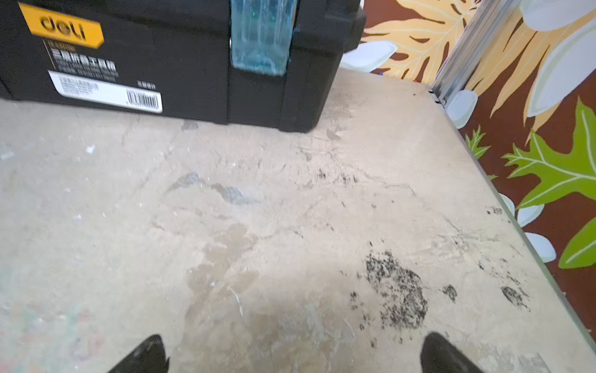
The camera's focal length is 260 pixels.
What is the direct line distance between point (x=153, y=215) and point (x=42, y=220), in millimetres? Approximately 70 millimetres.
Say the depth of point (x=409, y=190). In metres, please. Approximately 0.275 metres.
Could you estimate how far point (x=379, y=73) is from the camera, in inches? Approximately 18.7 inches.
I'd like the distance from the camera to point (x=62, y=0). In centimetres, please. Approximately 18.0 centimetres.
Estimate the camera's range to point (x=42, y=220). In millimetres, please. Approximately 174 millimetres.
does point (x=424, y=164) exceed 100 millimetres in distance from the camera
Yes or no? Yes.
